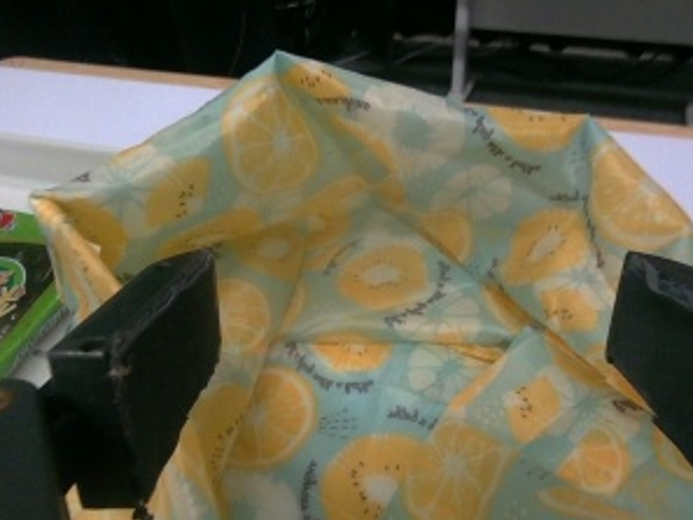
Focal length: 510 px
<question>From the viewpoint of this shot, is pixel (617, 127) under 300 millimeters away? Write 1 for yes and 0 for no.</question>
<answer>0</answer>
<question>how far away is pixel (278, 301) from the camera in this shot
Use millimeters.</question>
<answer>I'd say 240 millimeters.</answer>
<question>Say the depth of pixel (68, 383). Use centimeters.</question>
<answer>I'd say 6.4 centimeters.</answer>
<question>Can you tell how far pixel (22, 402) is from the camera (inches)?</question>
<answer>The depth is 2.4 inches.</answer>
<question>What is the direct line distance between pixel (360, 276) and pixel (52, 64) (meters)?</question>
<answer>About 0.547 meters apart.</answer>
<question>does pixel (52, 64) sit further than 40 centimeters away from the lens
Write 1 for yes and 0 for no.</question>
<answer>1</answer>
